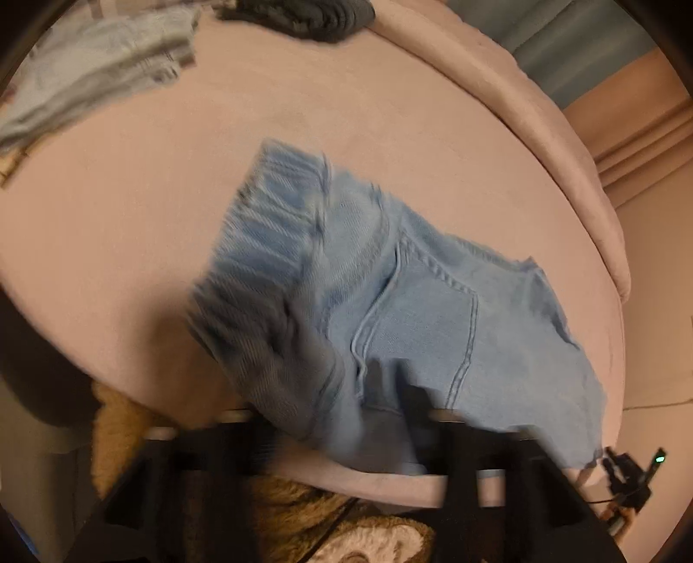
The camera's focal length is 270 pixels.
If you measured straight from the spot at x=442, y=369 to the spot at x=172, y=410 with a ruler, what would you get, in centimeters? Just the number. 17.5
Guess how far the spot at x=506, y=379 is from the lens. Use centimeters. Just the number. 20.5
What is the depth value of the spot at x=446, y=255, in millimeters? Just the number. 201
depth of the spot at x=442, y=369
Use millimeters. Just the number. 177
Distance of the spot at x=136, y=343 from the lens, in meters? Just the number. 0.113
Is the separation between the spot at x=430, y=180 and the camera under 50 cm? Yes.
